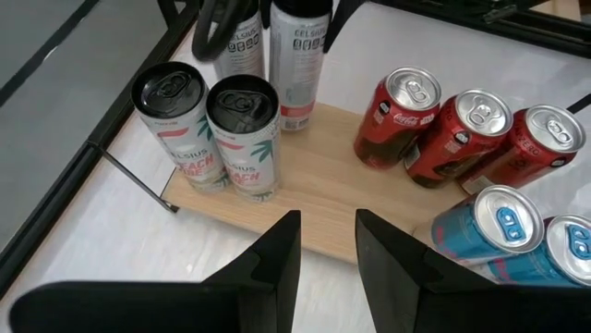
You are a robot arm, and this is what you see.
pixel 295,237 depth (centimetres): 8.3
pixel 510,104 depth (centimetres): 50.5
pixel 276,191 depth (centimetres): 35.2
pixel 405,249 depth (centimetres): 7.3
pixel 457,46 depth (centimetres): 55.4
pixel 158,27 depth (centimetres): 168.3
